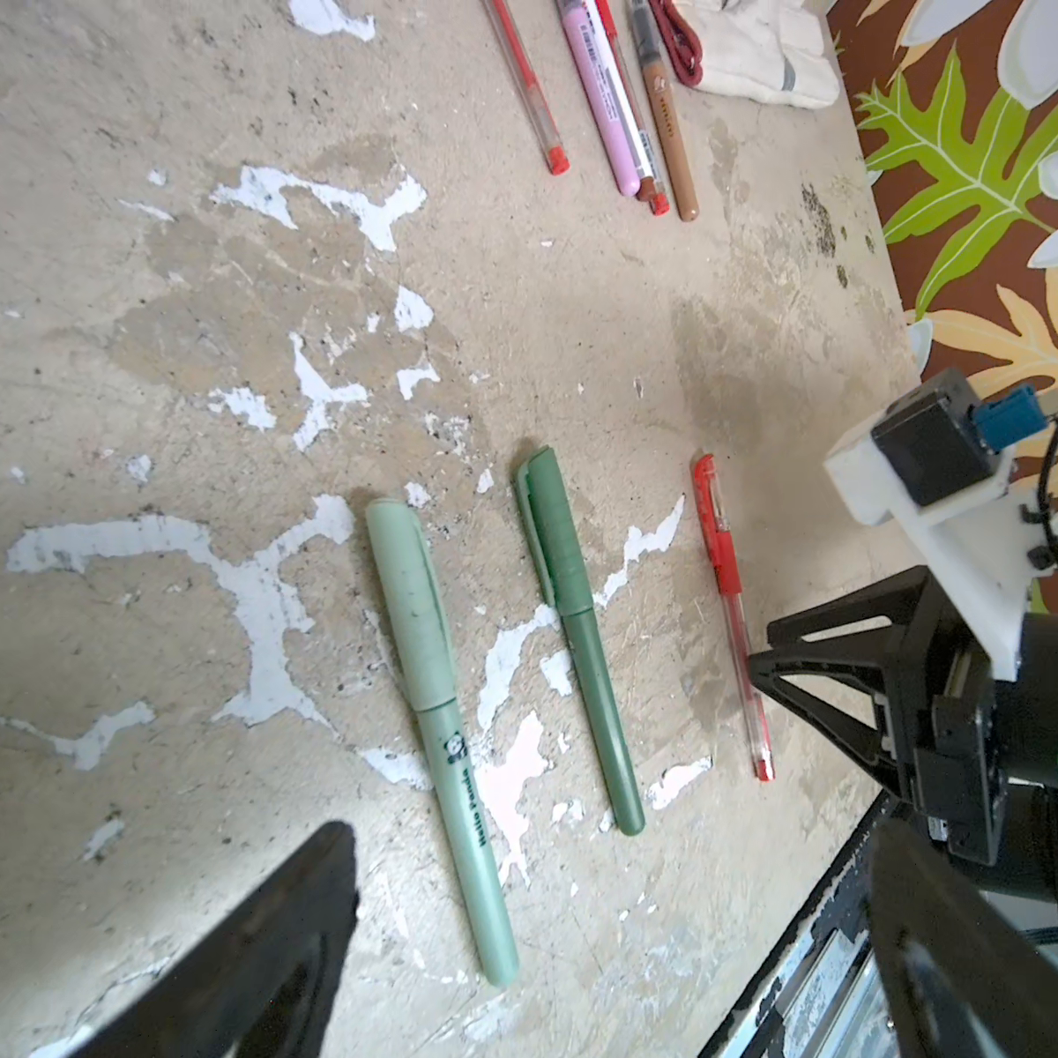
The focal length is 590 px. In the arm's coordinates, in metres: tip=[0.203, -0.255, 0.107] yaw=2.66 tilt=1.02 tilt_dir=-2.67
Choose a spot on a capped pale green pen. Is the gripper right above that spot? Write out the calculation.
Capped pale green pen: pixel (435, 715)
Spot straight below the gripper: (359, 809)
Error right in the picture ≈ 0.015 m
Error up in the picture ≈ 0.024 m
Picture right, in the arm's axes = (cos(yaw), sin(yaw)) = (cos(2.66), sin(2.66)) = (-0.886, 0.463)
Picture up, in the arm's axes = (-sin(yaw), cos(yaw)) = (-0.463, -0.886)
Move = error right · picture right + error up · picture up = 0.015 · (-0.886, 0.463) + 0.024 · (-0.463, -0.886) = (-0.024, -0.014) m
Goal = tip + move = (0.203, -0.255) + (-0.024, -0.014) = (0.179, -0.269) m
Length of the move = √((-0.024)² + (-0.014)²) = 0.028 m
Lined up (within 0.02 m)? 0.028 ≥ 0.02, so no
